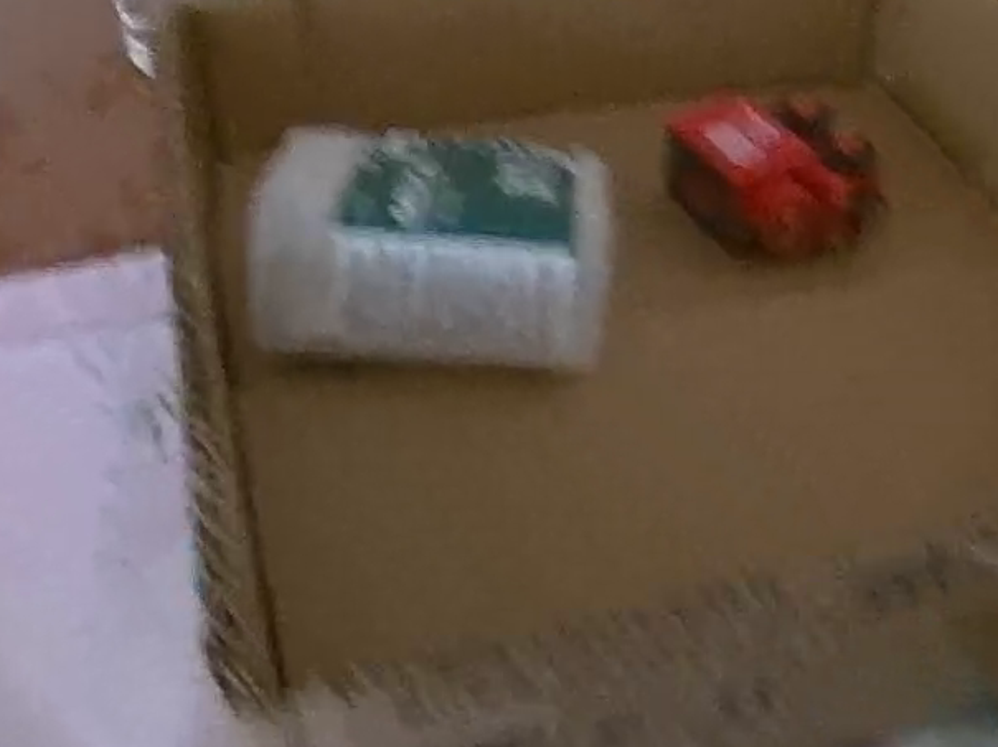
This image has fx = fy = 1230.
Which object has the greater depth, the white container at (456, 251) or the red toy car at (786, 183)?

the red toy car

Need to know how long the white container at (456, 251) is before moving on. Measure in centimetres. Round it.

approx. 8 centimeters

Depth of the cardboard box at (979, 452) from the viewer? Measure in centimetres. Round it.

approx. 30 centimeters

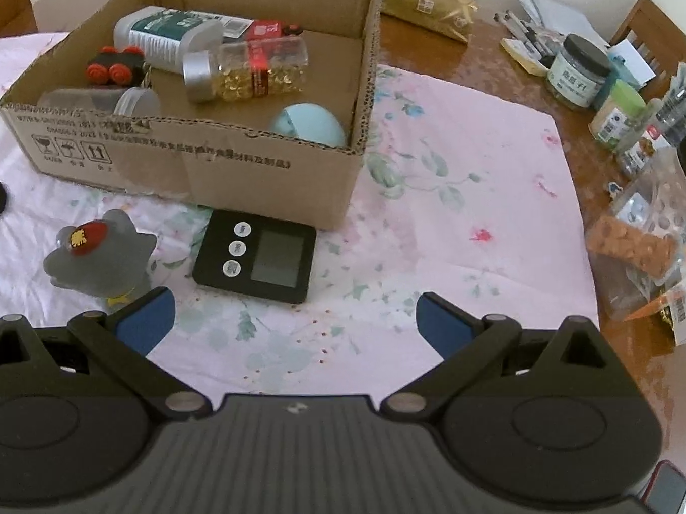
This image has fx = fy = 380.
Depth of the black digital timer from the viewer? Measure in centimetres. Round it.

approx. 22 centimeters

